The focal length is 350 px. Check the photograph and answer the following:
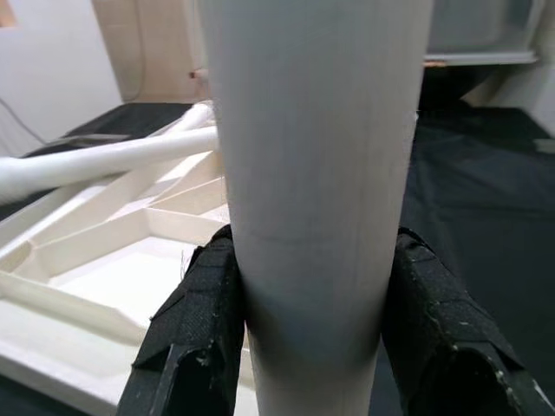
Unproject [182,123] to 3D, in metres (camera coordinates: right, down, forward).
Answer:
(-0.160, -0.137, 0.592)

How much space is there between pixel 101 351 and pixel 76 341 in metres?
0.021

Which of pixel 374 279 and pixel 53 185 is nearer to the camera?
pixel 374 279

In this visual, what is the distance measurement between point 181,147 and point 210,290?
42.5cm

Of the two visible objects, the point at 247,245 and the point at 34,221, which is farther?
the point at 34,221

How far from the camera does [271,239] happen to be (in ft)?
0.210

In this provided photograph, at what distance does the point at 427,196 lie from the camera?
0.373 meters

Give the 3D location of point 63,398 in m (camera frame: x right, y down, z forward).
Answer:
(-0.135, 0.122, 0.223)

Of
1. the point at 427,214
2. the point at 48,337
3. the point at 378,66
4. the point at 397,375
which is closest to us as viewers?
the point at 378,66

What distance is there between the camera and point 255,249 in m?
0.067

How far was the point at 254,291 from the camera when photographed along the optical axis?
0.242 ft

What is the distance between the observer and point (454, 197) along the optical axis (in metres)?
0.369

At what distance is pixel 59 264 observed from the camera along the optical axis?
32.0cm

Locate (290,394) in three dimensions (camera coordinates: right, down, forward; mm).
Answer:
(3, 46, 86)

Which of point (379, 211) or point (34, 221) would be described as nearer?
point (379, 211)

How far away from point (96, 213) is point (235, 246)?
1.180 ft

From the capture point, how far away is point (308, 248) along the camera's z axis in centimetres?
6.2

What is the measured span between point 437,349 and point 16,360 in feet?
0.874

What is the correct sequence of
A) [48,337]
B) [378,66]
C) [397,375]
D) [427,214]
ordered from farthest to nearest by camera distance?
[427,214]
[48,337]
[397,375]
[378,66]

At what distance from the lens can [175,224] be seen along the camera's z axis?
34.3 centimetres

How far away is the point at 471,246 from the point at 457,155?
0.185 metres

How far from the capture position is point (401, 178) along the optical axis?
62mm

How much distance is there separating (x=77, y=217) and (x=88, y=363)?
183mm
